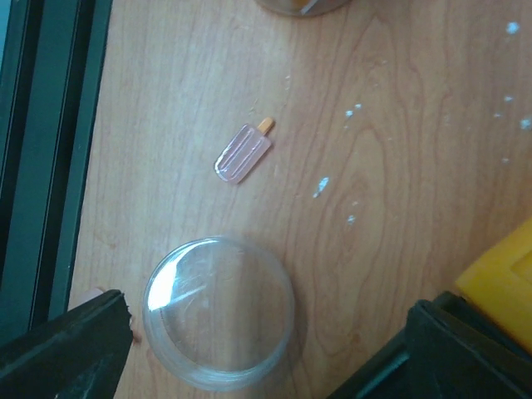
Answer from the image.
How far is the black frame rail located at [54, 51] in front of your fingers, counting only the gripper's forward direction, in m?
About 0.112 metres along the axis.

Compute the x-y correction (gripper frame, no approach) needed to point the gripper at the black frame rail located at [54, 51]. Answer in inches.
Shift 4.5 inches left and 2.7 inches up.

